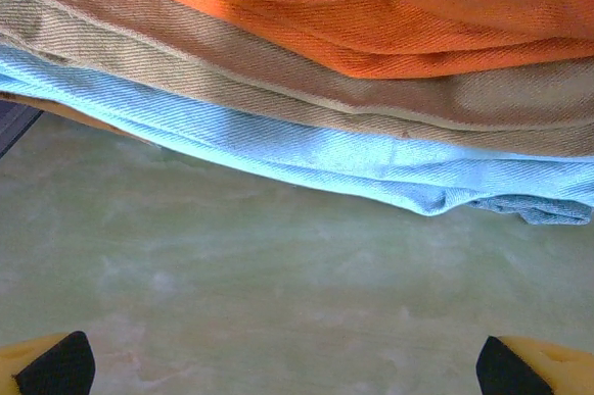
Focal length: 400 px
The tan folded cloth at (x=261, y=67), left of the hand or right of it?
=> Left, that's it.
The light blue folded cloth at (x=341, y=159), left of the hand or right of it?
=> Right, that's it.
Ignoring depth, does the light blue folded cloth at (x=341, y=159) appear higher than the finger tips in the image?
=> Yes.
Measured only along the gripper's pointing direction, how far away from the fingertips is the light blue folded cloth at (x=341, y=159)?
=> Close to 9.8 centimeters.
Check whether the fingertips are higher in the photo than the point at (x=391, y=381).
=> Yes.
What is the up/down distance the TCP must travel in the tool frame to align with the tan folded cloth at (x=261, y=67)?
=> Looks like 4.4 centimeters up.
